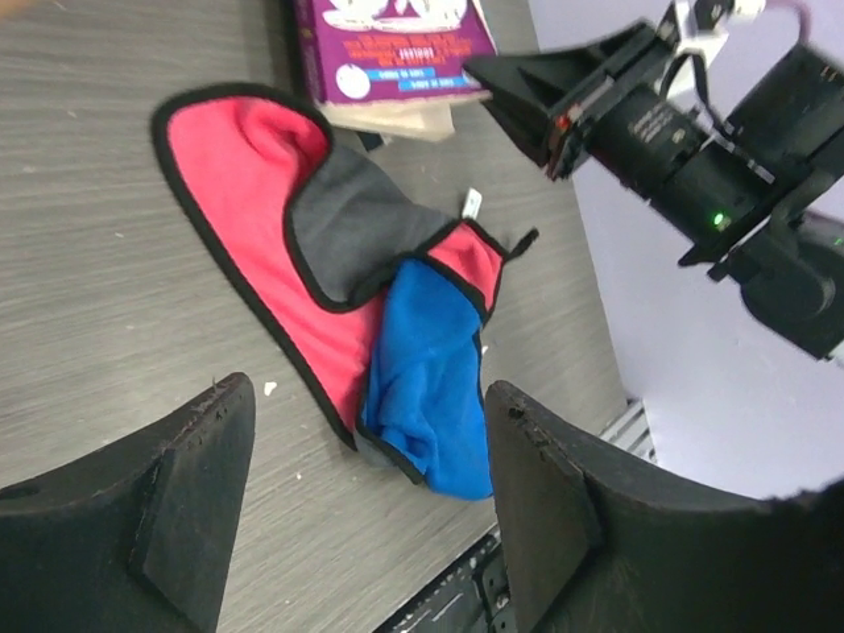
**How far the fingers are from the purple book at (387, 46)?
A) 16.8cm B) 31.9cm C) 8.8cm D) 60.7cm**
B) 31.9cm

